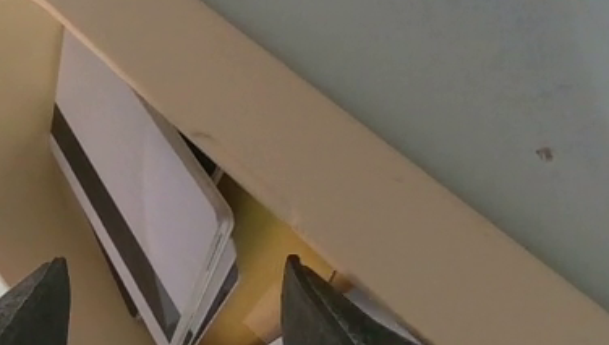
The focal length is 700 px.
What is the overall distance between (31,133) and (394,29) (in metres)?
0.116

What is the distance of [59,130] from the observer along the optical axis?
202mm

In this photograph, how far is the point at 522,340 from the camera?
0.398 feet

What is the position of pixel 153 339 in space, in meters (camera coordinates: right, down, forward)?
(-0.045, 0.049, 0.200)

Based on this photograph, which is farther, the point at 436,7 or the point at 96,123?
the point at 96,123

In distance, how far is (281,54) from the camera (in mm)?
167

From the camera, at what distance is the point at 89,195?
196 mm

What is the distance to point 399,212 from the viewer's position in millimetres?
133

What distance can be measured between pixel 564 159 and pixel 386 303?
0.153 feet

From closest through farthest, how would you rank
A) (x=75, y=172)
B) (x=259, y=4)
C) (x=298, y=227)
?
(x=298, y=227) < (x=259, y=4) < (x=75, y=172)

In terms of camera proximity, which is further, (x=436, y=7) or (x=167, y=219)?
(x=167, y=219)

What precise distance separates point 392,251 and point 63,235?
125mm

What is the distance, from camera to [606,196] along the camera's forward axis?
13.6 cm

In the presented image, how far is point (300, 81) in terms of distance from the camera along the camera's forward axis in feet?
0.508

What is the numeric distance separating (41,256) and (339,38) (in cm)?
11.4

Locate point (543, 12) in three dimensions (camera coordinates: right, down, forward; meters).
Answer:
(0.040, -0.028, 0.131)

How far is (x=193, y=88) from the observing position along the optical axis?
0.458 ft

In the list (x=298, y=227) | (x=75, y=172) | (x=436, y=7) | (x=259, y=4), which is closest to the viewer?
(x=298, y=227)

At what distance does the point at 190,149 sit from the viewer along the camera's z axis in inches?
6.35

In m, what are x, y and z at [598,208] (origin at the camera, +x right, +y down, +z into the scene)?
(0.052, 0.007, 0.137)

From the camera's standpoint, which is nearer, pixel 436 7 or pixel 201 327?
pixel 436 7

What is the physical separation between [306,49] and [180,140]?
36mm

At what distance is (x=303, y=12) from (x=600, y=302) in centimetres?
8.4
